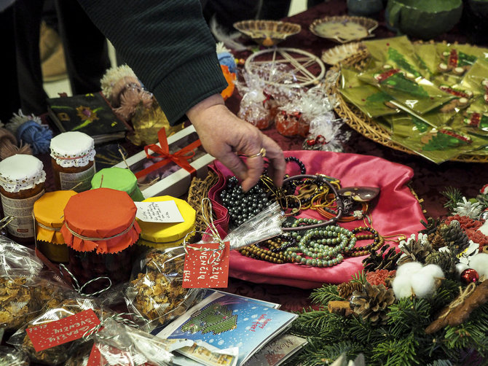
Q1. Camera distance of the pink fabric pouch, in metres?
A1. 1.16

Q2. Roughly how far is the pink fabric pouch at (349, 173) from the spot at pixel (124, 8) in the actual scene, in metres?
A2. 0.42

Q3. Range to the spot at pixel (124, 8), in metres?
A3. 0.97

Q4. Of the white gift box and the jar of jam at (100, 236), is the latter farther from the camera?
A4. No

